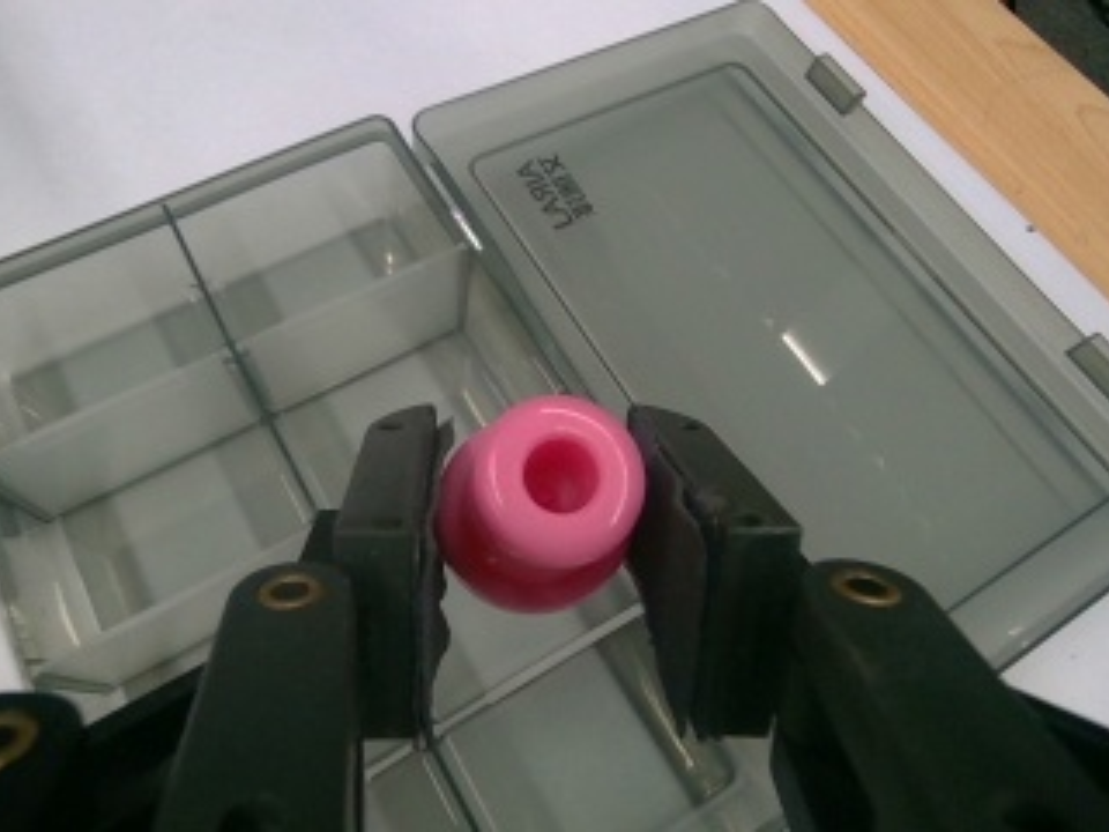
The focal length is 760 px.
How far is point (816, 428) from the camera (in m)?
0.220
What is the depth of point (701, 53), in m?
0.275
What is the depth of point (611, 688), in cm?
19.1
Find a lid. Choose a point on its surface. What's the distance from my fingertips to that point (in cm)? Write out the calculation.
Where the fingertips would meet: at (526, 460), depth ≈ 11.2 cm
Lid: at (767, 286), depth ≈ 23.8 cm
Forward = object depth − fingertip depth = 23.8 − 11.2 = 12.6 cm
Right of the fingertips ≈ 8.6 cm
Down from the fingertips ≈ -4.8 cm
Distance = √(forward² + right² + down²) = √(12.6² + 8.6² + (-4.8)²) = 16.0 cm
